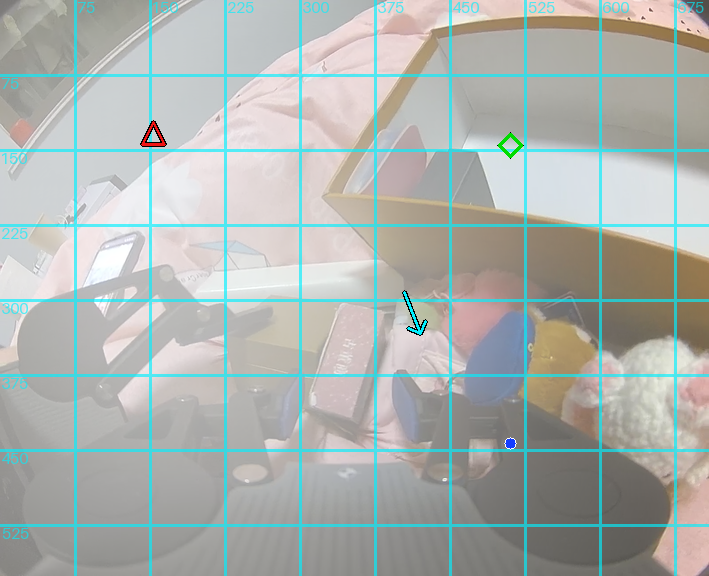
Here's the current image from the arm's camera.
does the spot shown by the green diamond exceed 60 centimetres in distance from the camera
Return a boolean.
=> false
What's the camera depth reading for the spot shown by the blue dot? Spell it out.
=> six centimetres
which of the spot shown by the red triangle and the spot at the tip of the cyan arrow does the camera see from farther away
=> the spot shown by the red triangle
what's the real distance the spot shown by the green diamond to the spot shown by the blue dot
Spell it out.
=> thirty centimetres
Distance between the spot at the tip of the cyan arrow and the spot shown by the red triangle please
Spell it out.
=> one hundred thirty-six centimetres
